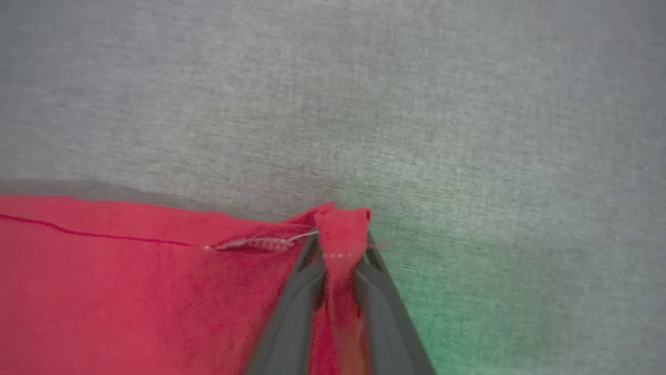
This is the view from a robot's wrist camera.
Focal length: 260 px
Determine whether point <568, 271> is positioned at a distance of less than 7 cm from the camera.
No.
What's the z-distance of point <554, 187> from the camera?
The camera is 11.0 cm from point <554, 187>.
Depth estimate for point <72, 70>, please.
Around 11.3 cm.
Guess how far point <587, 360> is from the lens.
It's roughly 10.0 cm from the lens.
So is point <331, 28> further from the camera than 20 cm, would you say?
No.
